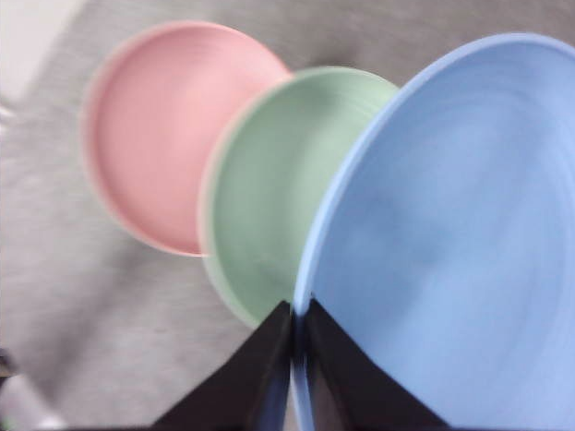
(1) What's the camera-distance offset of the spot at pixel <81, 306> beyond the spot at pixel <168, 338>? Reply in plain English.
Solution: My estimate is 6.7 centimeters.
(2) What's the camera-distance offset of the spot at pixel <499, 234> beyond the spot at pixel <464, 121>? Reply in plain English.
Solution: My estimate is 2.7 centimeters.
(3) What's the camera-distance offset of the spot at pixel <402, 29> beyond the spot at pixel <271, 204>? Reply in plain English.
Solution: My estimate is 13.1 centimeters.
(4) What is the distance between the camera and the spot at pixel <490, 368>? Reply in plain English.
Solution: 19.6 centimeters.
